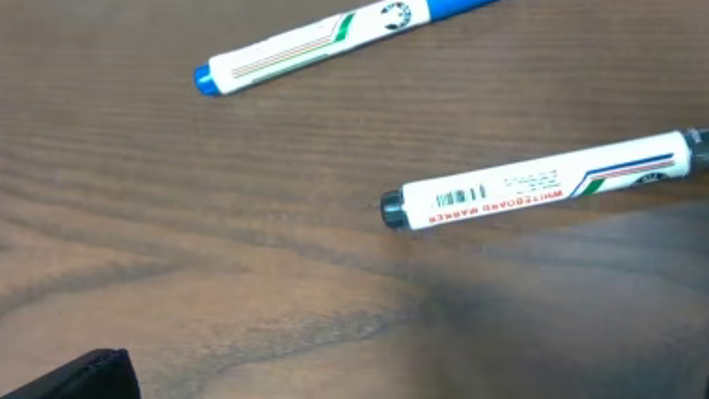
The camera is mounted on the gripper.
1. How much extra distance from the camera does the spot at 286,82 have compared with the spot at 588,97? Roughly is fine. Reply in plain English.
The spot at 286,82 is farther by 4 centimeters.
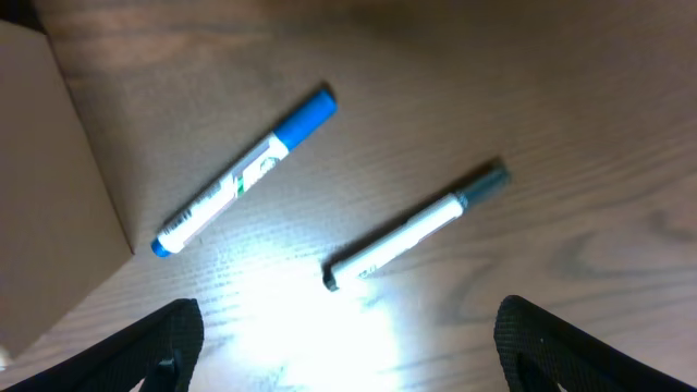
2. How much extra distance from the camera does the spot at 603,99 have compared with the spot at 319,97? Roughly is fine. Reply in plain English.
The spot at 603,99 is farther by 3 centimeters.
